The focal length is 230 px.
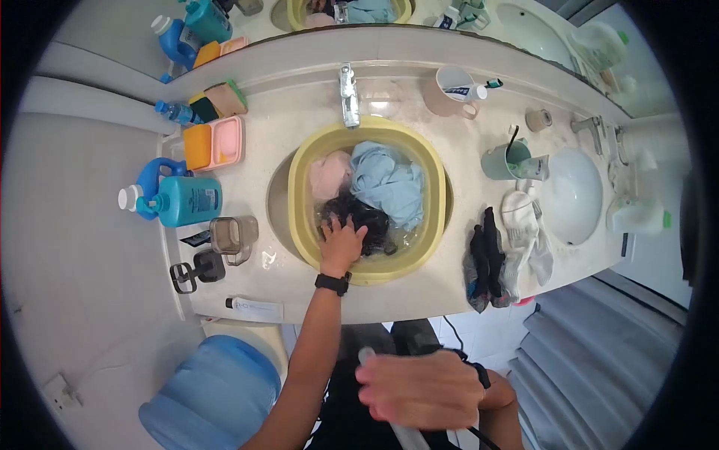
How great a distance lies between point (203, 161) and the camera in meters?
0.437

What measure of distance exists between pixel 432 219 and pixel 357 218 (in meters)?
0.175

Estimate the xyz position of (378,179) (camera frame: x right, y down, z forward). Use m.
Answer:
(0.067, -0.109, 0.500)

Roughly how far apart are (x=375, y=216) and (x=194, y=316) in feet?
1.906

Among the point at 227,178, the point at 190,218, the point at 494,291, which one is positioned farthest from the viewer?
the point at 227,178

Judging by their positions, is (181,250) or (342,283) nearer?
(342,283)

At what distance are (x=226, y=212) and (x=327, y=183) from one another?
0.844 ft

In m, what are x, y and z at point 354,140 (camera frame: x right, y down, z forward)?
(0.015, -0.208, 0.516)

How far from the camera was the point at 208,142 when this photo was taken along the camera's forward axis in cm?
43.8

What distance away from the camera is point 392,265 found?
0.506 meters

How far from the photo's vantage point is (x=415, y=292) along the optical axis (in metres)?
0.496

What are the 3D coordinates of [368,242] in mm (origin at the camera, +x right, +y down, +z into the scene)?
(48, 32, 535)

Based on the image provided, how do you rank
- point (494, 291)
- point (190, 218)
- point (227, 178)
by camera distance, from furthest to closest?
point (227, 178), point (494, 291), point (190, 218)

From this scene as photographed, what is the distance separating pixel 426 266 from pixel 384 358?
0.363m

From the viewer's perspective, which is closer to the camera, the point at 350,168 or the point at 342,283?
the point at 342,283

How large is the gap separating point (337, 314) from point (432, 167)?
36.0 centimetres

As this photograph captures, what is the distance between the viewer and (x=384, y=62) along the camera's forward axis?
391mm

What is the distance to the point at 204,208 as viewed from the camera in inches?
16.71

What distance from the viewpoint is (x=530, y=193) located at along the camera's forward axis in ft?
1.374

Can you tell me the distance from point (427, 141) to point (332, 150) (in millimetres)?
219

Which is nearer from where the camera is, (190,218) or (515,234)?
(190,218)

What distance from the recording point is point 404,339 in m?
0.596

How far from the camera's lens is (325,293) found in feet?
1.294
